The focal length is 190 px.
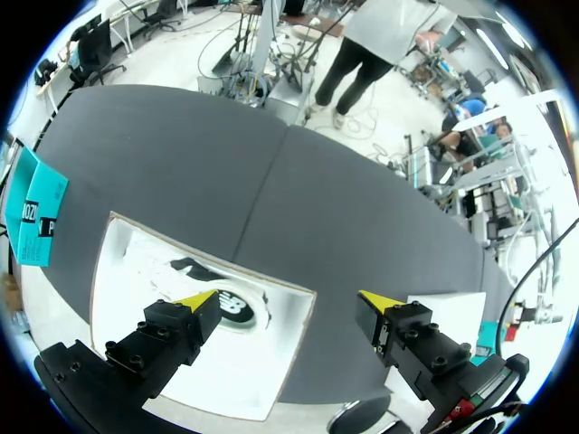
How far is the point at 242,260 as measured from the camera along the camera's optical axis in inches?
14.19

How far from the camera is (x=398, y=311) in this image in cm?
7.5

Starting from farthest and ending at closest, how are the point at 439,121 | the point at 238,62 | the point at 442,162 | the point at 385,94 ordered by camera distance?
the point at 439,121 > the point at 385,94 > the point at 442,162 > the point at 238,62

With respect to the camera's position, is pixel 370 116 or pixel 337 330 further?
pixel 370 116

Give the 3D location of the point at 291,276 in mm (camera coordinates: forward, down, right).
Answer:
(378, 109, 2)

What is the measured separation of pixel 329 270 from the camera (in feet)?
1.314

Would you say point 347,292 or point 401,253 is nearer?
point 347,292

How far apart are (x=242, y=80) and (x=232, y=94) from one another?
128mm

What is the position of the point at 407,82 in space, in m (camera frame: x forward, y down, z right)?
(2.189, -2.454, 2.045)

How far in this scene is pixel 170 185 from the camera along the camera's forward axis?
0.348 meters

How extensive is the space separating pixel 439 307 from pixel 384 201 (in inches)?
12.99

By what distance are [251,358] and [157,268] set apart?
0.256 metres

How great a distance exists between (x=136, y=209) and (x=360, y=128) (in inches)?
69.88

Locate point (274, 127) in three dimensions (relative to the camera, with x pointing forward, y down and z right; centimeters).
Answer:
(43.6, -24.0, -4.1)

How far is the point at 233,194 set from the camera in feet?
1.247

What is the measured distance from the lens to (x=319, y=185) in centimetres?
43.4

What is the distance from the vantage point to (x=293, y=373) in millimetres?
335

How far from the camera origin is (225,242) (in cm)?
35.8

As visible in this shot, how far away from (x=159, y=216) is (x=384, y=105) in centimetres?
240.7

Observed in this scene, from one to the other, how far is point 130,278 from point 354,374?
552 mm

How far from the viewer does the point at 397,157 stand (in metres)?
1.590

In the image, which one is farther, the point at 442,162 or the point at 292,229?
the point at 442,162

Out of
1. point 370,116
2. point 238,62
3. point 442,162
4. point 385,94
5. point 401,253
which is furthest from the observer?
point 385,94
